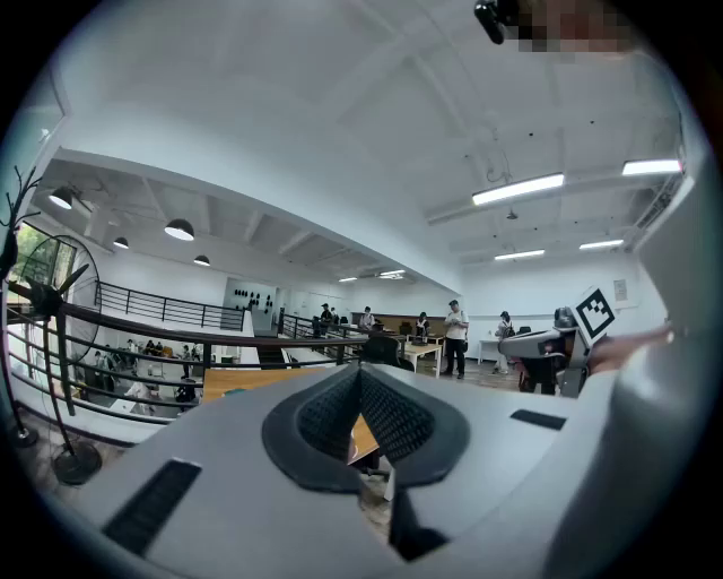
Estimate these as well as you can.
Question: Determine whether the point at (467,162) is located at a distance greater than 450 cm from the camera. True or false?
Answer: false

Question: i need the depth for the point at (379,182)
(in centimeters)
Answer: approximately 254.9 cm

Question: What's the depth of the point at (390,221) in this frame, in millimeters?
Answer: approximately 2660 mm

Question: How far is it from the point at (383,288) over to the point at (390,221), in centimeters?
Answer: approximately 455.1 cm

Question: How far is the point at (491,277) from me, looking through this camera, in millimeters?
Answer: approximately 4576 mm

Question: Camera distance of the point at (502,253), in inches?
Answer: approximately 149.6 in

